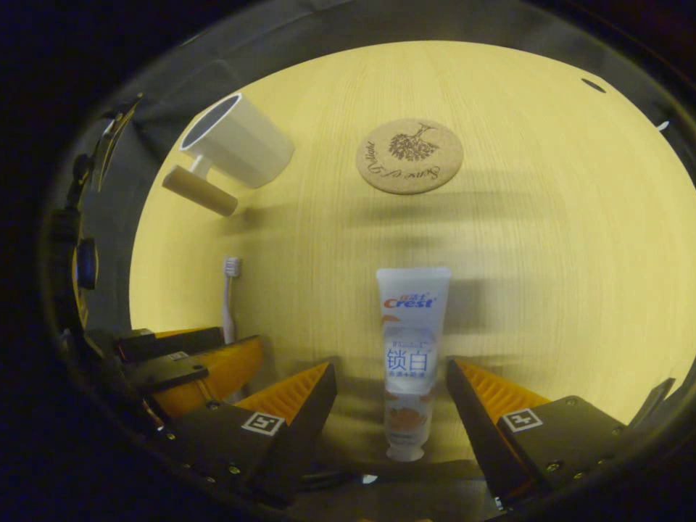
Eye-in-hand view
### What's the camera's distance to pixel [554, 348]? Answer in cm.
10.1 centimeters

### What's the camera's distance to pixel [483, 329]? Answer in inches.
4.9 inches

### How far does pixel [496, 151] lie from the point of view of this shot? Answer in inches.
5.2 inches

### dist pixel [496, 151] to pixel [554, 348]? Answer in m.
0.173 meters

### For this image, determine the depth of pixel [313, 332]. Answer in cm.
16.5 centimeters

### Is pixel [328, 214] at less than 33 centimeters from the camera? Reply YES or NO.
YES

